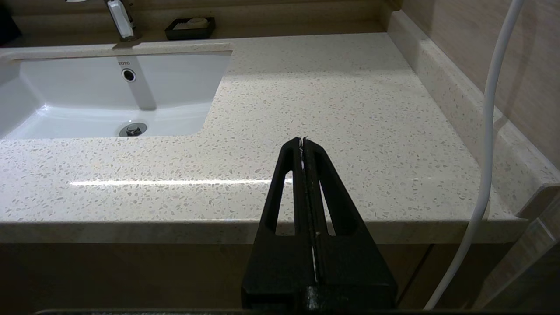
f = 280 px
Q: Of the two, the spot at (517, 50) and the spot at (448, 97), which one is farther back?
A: the spot at (448, 97)
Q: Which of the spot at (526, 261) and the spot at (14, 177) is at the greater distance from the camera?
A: the spot at (14, 177)
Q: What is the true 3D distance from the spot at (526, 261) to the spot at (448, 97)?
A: 17.9 centimeters
